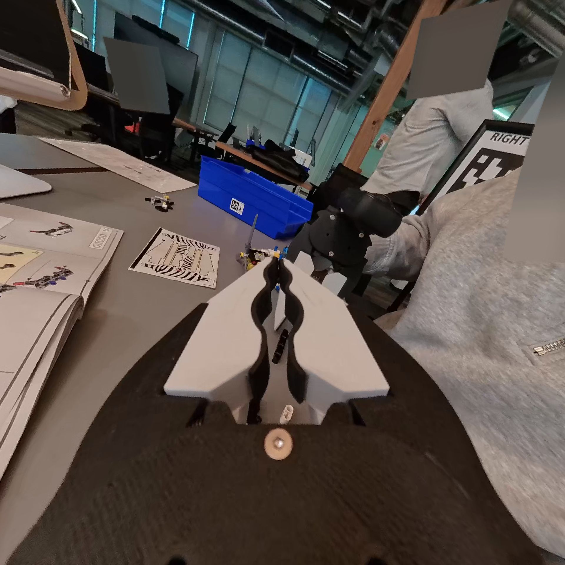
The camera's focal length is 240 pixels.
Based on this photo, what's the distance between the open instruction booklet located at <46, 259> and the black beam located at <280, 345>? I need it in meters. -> 0.253 m
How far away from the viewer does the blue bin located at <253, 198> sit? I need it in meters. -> 0.598 m
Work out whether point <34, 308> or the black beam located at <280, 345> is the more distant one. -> the black beam located at <280, 345>
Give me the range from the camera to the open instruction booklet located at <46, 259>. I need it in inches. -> 9.2 in
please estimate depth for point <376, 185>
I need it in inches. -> 47.9 in
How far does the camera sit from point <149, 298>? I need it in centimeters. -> 26.1 cm
